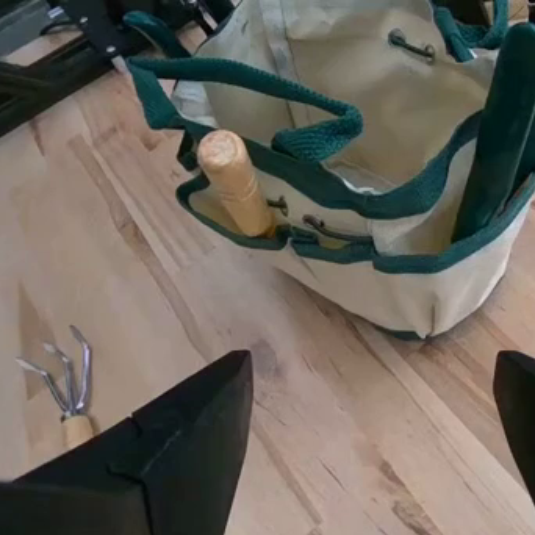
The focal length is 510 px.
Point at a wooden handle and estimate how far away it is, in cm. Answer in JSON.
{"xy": [235, 179], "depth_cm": 20.0}
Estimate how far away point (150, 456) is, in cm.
6.2
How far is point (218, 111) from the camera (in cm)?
27.3
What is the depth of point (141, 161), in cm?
47.0
